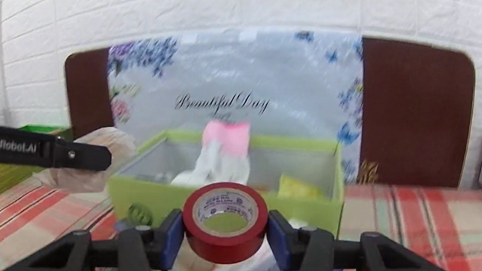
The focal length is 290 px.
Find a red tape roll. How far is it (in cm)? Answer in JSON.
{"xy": [215, 247], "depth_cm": 11.8}
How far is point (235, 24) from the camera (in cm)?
47.1
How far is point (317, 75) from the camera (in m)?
0.430
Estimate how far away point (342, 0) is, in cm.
39.8
